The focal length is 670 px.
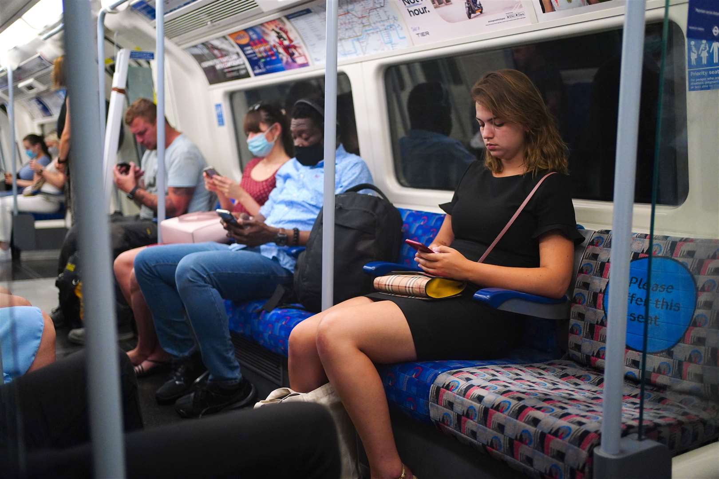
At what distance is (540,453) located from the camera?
1838 mm

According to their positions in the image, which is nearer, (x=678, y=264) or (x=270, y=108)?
(x=678, y=264)

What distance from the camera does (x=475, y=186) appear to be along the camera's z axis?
105 inches

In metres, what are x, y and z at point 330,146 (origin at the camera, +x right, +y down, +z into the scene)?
(-0.11, -0.35, 2.51)

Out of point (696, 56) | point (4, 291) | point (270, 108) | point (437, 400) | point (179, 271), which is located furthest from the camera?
point (270, 108)

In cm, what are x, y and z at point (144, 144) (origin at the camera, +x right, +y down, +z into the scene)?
(-163, -72, 507)

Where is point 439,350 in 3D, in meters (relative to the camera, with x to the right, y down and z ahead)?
(0.28, 0.39, 2.36)

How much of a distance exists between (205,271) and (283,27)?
1.91m

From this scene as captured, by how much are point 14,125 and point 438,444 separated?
5.62ft

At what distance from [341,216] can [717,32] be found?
1.79m

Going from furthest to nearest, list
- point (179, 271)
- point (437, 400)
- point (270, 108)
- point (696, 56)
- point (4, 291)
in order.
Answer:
point (270, 108)
point (179, 271)
point (437, 400)
point (696, 56)
point (4, 291)

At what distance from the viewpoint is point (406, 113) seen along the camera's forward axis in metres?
3.92

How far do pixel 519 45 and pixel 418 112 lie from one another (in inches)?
34.9

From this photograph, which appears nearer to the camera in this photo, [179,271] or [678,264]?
[678,264]

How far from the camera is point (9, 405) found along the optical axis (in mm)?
1089

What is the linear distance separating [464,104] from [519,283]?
4.93 ft

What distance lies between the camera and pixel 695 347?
1912 millimetres

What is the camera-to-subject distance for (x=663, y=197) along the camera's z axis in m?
1.88

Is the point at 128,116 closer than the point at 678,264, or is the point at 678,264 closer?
the point at 678,264

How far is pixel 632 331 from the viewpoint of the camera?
229 centimetres

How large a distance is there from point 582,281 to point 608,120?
31.3 inches

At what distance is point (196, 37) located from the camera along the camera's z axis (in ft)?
17.1

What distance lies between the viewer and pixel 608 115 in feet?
9.30
